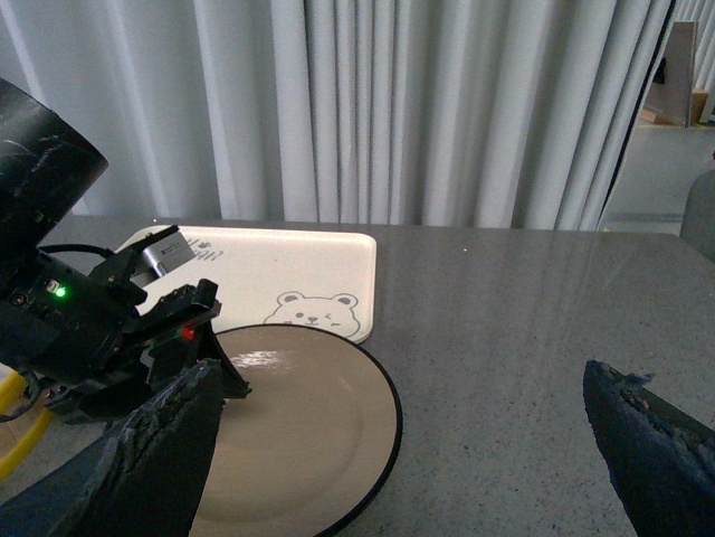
Tell the distance of the fingers tips to the plate at pixel 306,448. (Unit: cm) Roughly is fine.
approximately 28cm
